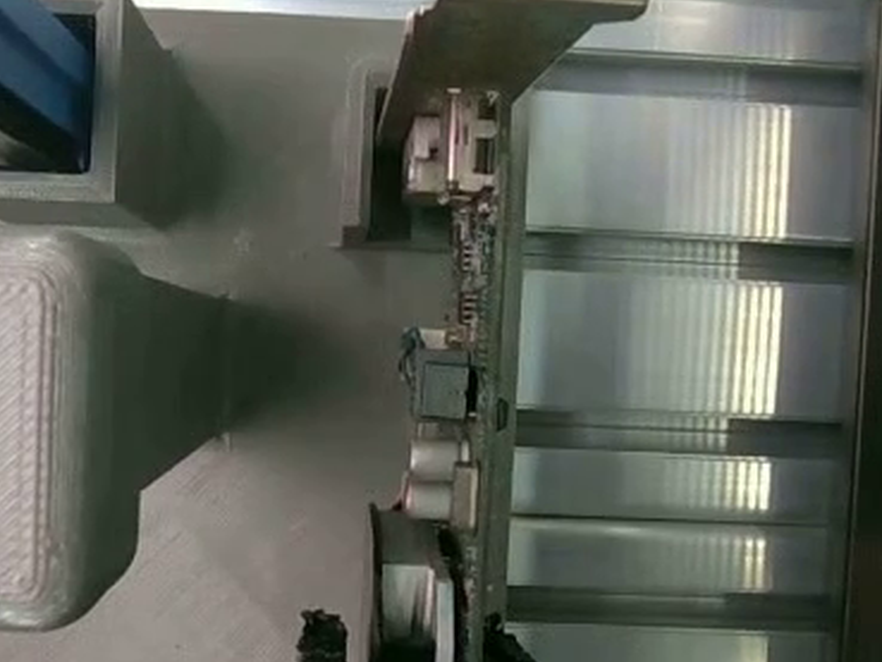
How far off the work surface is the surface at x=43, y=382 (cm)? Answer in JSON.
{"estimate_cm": 14.1}
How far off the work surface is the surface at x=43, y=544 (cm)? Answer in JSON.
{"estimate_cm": 14.2}
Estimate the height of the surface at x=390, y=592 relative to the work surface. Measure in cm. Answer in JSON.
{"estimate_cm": 7.7}
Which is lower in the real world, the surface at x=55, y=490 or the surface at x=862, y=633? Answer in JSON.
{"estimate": "surface at x=862, y=633"}
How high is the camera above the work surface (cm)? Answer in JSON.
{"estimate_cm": 20.6}
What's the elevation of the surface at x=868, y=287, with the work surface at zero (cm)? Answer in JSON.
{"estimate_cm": 1.7}
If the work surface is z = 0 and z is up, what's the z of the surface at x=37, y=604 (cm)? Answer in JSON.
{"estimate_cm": 14.1}
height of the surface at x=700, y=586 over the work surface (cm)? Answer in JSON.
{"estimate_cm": 0.0}
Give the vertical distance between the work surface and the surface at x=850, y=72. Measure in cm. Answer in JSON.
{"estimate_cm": 0.0}
